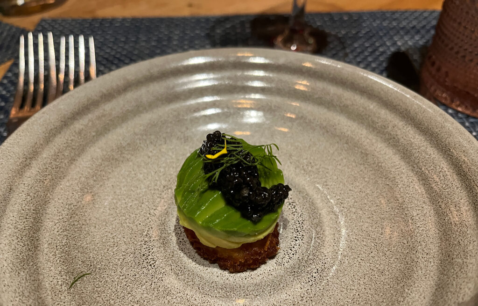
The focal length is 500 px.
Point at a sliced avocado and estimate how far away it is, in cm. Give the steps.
Position in the image: (214, 200)
Opposite edges: (174, 191), (281, 206)
Size in pixels = sqrt((281 - 174)**2 + (206 - 191)**2) = 108 px
Actual size ~ 5.3 cm
Distance = focal length * actual size / size in pixels = 500 * 5.3 / 108 = 24.5 cm
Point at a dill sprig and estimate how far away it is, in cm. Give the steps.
Position in the image: (239, 156)
Opposite edges: (204, 161), (277, 149)
Size in pixels = sqrt((277 - 204)**2 + (161 - 149)**2) = 74 px
Actual size ~ 3.7 cm
Distance = focal length * actual size / size in pixels = 500 * 3.7 / 74 = 25.0 cm
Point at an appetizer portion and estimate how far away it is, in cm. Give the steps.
Position in the image: (232, 201)
Opposite edges: (223, 134), (239, 270)
Size in pixels = sqrt((239 - 223)**2 + (270 - 134)**2) = 137 px
Actual size ~ 6.8 cm
Distance = focal length * actual size / size in pixels = 500 * 6.8 / 137 = 24.8 cm
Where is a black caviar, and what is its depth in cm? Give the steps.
Position in the image: (242, 182)
Opposite edges: (203, 142), (271, 211)
Size in pixels = sqrt((271 - 203)**2 + (211 - 142)**2) = 97 px
Actual size ~ 4.6 cm
Distance = focal length * actual size / size in pixels = 500 * 4.6 / 97 = 23.7 cm
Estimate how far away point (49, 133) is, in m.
0.269
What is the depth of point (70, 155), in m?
0.273
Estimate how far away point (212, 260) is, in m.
0.252
